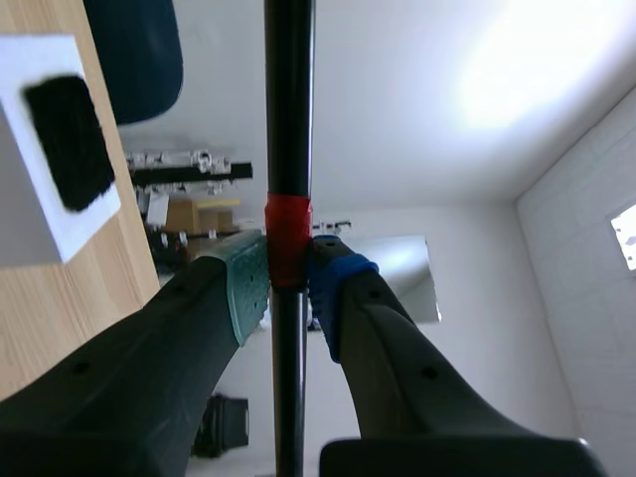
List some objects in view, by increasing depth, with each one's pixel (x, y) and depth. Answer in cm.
1. white box: [36, 228], 27.2 cm
2. dark blue chair: [137, 44], 56.9 cm
3. cardboard box: [182, 215], 233.0 cm
4. cardboard box: [219, 221], 255.2 cm

